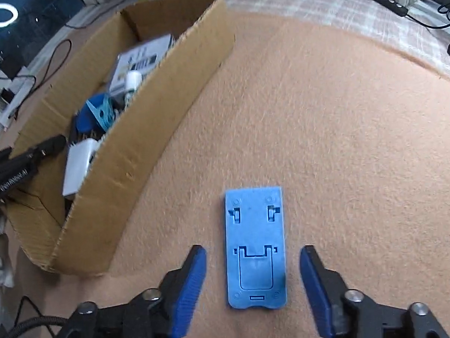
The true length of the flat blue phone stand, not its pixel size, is 7.6 cm.
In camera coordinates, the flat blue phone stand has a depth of 14.0 cm.
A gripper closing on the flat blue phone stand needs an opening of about 3.7 cm.
